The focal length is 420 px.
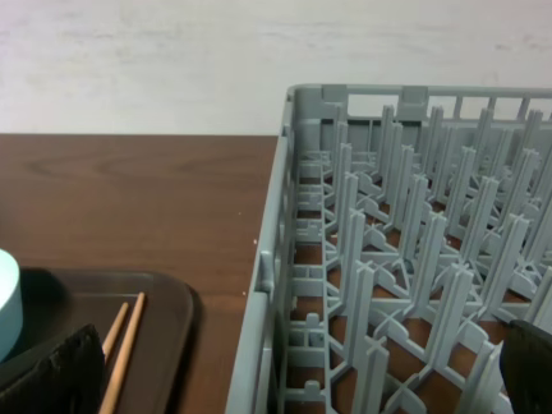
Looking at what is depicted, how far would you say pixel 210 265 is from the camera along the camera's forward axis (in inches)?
14.46

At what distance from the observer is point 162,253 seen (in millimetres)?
381

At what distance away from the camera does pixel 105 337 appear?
0.295m

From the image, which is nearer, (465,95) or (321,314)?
(321,314)

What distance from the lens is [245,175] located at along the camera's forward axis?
19.84 inches

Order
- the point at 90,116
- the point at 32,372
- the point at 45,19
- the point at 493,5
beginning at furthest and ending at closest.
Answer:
the point at 90,116
the point at 45,19
the point at 493,5
the point at 32,372

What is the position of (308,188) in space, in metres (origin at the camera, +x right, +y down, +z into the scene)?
(0.036, -0.020, 0.446)

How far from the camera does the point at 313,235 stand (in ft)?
1.243

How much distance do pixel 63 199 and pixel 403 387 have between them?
0.400 m

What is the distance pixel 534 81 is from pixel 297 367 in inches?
19.25

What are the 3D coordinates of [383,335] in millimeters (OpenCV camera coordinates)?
(74, 88, 281)

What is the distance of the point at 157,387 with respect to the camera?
0.860 ft

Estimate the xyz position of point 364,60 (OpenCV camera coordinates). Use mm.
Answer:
(115, -188, 529)

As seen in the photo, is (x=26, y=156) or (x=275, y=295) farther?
(x=26, y=156)

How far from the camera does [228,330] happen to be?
1.001 ft

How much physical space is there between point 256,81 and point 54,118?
11.90 inches

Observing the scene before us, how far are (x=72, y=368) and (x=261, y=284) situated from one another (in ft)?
0.415

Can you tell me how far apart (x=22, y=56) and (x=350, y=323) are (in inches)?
22.48

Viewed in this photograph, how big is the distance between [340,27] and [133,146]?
1.044ft

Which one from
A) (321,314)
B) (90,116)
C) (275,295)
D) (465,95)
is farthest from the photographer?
(90,116)

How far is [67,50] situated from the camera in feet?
1.831

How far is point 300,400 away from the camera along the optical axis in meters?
0.242
